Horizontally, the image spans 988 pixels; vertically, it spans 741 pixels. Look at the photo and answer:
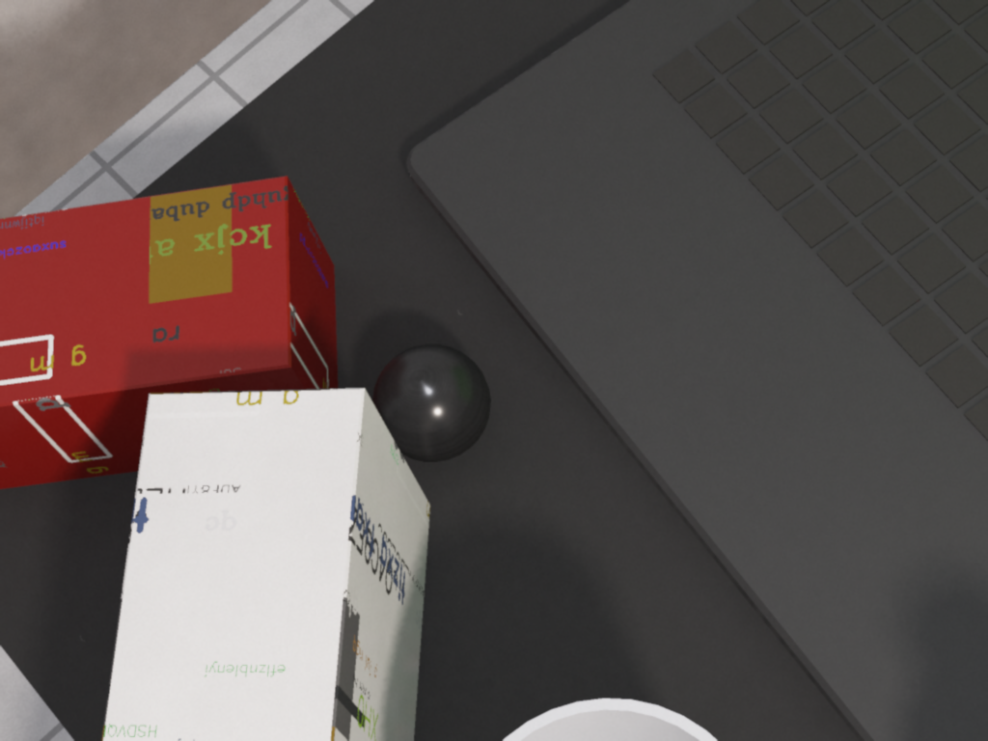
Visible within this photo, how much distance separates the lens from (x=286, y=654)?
1.803 ft

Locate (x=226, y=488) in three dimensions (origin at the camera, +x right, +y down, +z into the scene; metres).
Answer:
(-0.078, 0.034, 0.575)

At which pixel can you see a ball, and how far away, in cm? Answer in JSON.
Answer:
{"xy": [432, 401], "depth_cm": 64.2}

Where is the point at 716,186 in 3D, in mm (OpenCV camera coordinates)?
(78, -64, 687)

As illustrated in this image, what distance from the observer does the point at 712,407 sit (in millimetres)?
652

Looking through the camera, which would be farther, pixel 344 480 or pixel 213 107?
pixel 213 107

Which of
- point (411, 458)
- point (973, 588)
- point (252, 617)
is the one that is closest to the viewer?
point (252, 617)

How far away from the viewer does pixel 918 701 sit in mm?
600

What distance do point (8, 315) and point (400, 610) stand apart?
0.164 meters

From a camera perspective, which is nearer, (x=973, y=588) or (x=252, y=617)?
(x=252, y=617)

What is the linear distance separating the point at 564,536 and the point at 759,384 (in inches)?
3.23

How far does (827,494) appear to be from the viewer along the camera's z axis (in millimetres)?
633

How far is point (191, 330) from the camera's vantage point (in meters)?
0.637

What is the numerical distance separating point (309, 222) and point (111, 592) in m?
0.144

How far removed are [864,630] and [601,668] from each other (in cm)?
8.5

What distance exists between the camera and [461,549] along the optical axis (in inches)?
25.96

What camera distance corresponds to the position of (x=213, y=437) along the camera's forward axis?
0.582 meters

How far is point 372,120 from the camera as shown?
0.739 metres
